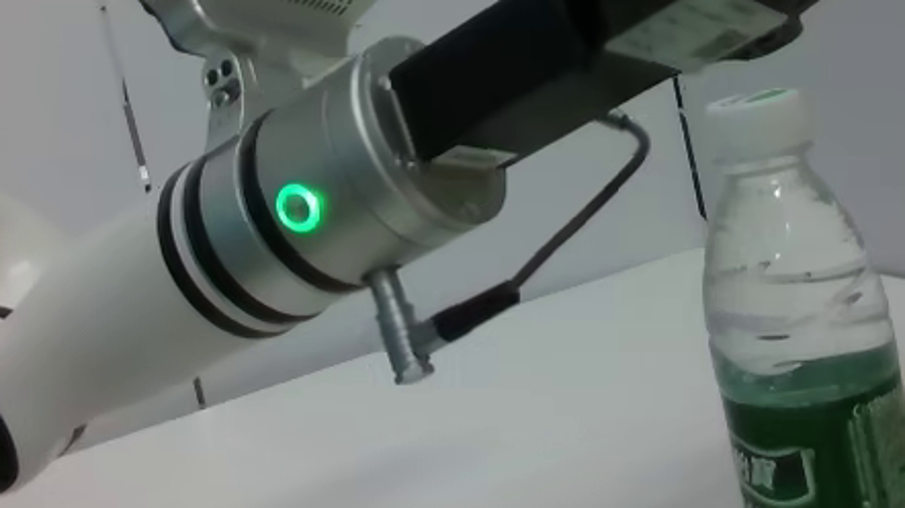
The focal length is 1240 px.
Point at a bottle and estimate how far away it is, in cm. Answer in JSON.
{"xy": [803, 343], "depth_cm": 39.1}
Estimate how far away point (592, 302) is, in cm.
88.8
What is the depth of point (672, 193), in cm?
97.3
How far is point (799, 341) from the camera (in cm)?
39.1
